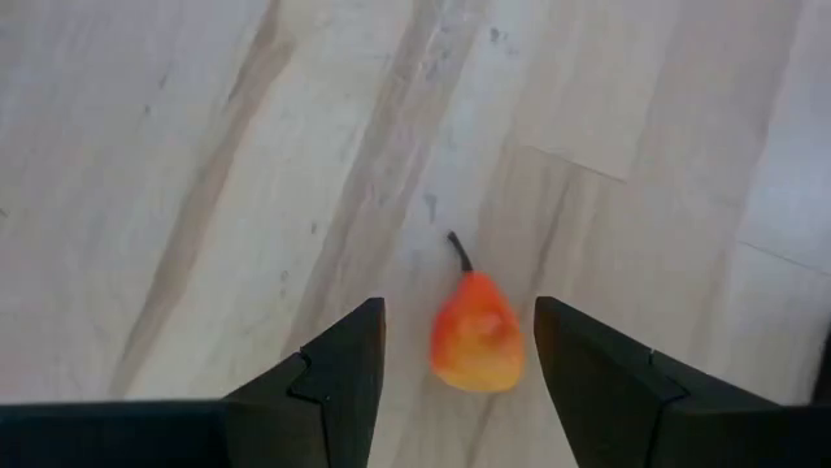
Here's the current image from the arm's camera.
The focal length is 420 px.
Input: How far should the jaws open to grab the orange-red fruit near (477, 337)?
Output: Approx. 0.025 meters
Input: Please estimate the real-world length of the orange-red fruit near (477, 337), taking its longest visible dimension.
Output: Approx. 0.036 meters
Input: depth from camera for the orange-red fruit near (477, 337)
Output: Approx. 0.117 meters
